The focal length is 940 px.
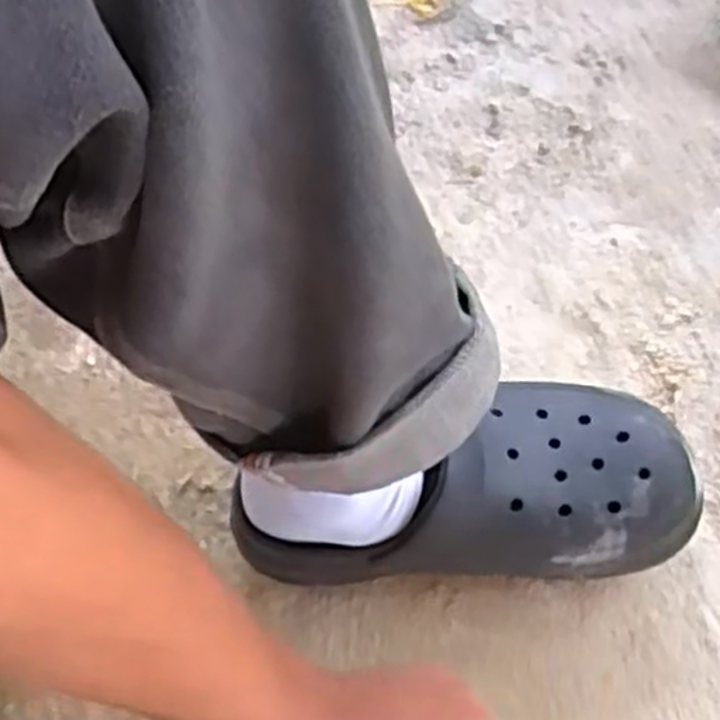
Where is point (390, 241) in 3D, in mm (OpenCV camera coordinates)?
(11, -40, 308)

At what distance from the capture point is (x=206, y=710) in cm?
33.5

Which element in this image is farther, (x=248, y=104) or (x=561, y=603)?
(x=561, y=603)

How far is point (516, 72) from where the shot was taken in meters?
0.750

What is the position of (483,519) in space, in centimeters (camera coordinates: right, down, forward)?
(6.9, 8.5, 51.9)

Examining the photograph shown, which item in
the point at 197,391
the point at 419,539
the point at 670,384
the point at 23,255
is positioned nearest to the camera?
the point at 23,255

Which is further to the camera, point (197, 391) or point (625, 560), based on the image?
point (625, 560)

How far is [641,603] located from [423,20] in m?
0.504

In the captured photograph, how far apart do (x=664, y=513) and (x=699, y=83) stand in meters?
0.384

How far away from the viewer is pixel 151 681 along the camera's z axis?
12.32 inches

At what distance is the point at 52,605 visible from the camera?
0.264 metres

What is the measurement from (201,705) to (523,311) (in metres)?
0.385

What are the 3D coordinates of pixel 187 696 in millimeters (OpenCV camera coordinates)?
(-53, 106, 327)

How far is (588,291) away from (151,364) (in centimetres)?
41.2

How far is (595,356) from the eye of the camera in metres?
0.630

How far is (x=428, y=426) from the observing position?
1.329ft

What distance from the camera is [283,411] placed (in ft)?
1.338

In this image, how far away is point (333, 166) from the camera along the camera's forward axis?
0.275 m

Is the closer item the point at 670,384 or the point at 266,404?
the point at 266,404

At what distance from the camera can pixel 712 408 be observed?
0.605 metres

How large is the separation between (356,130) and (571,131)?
0.493 meters

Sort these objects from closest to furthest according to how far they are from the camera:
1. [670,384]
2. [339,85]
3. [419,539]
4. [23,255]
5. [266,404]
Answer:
1. [339,85]
2. [23,255]
3. [266,404]
4. [419,539]
5. [670,384]

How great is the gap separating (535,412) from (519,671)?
14.9 centimetres
